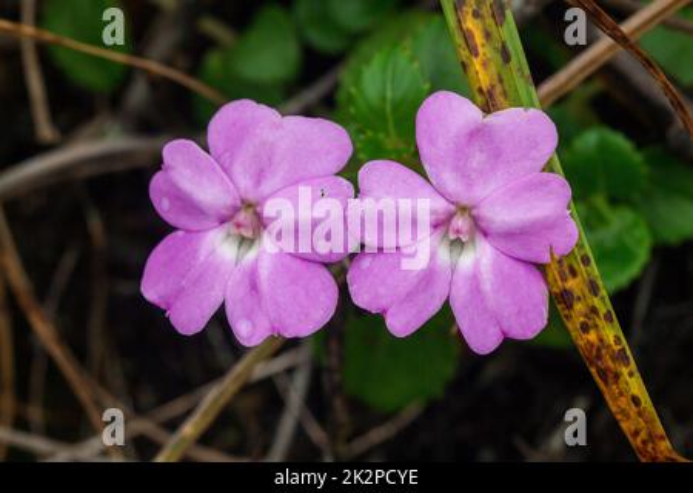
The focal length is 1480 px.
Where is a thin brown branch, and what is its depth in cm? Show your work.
Location: (216, 401)
Edges: (162, 461), (274, 338)
Size in pixels = sqrt((274 - 162)^2 + (461 - 338)^2) = 166 px
True size ≈ 3.5 cm
Depth = focal length * true size / size in pixels = 1480 * 3.5 / 166 = 31.2 cm
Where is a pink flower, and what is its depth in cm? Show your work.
Location: (472, 224)
Edges: (468, 344), (499, 113)
Size in pixels = sqrt((499 - 468)^2 + (344 - 113)^2) = 233 px
True size ≈ 4.0 cm
Depth = focal length * true size / size in pixels = 1480 * 4.0 / 233 = 25.4 cm
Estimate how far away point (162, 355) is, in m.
0.39
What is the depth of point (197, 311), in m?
0.27
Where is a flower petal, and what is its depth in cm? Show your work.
Location: (274, 148)
Edges: (210, 142), (350, 154)
Size in pixels = sqrt((350 - 210)^2 + (154 - 142)^2) = 141 px
True size ≈ 2.5 cm
Depth = focal length * true size / size in pixels = 1480 * 2.5 / 141 = 26.2 cm
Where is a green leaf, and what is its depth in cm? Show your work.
Location: (385, 107)
Edges: (378, 157), (395, 50)
Size in pixels = sqrt((395 - 378)^2 + (157 - 50)^2) = 108 px
True size ≈ 2.3 cm
Depth = focal length * true size / size in pixels = 1480 * 2.3 / 108 = 31.5 cm
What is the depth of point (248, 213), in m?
0.27
